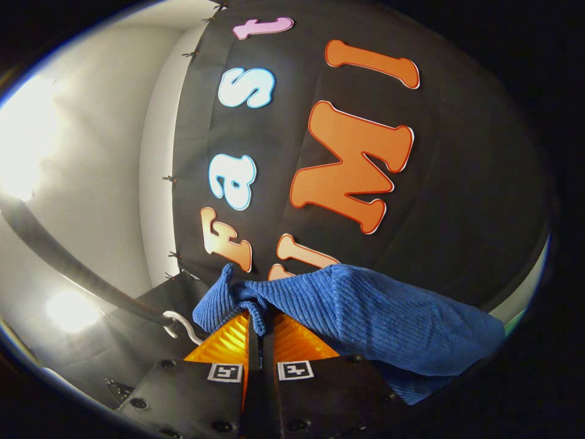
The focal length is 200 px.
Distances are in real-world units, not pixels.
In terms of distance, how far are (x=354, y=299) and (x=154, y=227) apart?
133.2cm

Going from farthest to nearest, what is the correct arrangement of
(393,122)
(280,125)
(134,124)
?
(134,124)
(280,125)
(393,122)

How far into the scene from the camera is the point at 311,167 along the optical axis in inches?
23.77

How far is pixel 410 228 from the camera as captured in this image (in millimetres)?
556

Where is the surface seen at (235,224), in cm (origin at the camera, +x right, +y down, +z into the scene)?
(-23.7, 2.4, 79.5)

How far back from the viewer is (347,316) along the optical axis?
114mm

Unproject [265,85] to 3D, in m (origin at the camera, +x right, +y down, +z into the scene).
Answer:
(-0.068, -0.555, 0.556)

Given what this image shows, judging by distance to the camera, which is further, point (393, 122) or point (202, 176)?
point (202, 176)

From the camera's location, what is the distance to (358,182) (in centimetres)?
56.4

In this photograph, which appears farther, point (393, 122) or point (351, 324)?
point (393, 122)

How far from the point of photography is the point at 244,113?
2.090 ft

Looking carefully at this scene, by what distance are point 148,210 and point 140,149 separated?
0.47 m

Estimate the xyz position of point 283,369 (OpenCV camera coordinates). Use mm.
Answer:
(0, 73, 61)

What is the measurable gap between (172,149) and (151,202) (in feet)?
1.46

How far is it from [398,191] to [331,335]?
1.788ft

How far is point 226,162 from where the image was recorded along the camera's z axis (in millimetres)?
737

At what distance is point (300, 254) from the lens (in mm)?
720

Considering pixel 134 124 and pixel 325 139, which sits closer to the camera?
pixel 325 139

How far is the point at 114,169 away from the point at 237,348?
1270mm

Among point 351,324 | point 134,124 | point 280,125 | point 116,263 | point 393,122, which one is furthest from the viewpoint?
point 116,263

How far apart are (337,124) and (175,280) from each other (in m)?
1.29

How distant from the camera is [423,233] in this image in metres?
0.54

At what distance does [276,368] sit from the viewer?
0.06m
